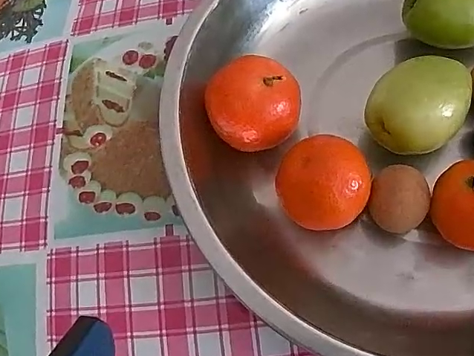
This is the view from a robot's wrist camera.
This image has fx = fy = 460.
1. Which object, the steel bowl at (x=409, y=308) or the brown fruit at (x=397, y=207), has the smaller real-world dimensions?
the brown fruit
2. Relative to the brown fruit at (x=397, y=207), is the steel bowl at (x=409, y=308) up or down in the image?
down
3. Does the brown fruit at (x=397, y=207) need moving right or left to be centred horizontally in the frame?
left
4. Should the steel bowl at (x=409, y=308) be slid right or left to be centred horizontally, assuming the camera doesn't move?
left
